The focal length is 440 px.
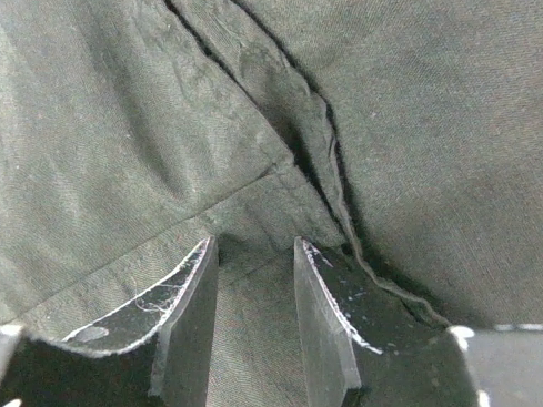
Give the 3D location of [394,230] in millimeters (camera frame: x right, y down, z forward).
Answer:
(37, 8, 133)

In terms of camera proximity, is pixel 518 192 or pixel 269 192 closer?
pixel 518 192

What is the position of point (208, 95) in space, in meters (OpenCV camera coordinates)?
(-0.022, -0.038, 0.150)

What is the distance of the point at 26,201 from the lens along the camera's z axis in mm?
185

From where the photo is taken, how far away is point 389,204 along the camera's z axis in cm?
13.2

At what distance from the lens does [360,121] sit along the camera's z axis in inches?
5.28

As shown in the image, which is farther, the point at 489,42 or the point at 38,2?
the point at 38,2

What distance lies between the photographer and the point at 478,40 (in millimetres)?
119

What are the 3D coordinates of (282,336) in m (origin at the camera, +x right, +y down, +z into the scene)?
(0.004, 0.046, 0.151)

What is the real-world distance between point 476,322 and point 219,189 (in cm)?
9.2

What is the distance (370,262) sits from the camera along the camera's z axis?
138mm

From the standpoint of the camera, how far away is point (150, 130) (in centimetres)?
16.4

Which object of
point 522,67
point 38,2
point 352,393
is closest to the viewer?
point 352,393

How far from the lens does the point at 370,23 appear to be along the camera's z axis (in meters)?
0.126

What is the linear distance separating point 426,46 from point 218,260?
0.301 ft

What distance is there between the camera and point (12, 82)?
7.12 inches

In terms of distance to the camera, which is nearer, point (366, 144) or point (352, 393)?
point (352, 393)

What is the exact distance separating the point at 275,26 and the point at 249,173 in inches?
1.91

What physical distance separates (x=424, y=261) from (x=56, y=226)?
146mm

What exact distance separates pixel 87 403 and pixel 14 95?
0.175m

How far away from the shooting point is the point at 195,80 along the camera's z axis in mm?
151

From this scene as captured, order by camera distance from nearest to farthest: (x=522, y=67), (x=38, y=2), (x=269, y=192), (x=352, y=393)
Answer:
1. (x=352, y=393)
2. (x=522, y=67)
3. (x=269, y=192)
4. (x=38, y=2)

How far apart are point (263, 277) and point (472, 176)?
7.4cm
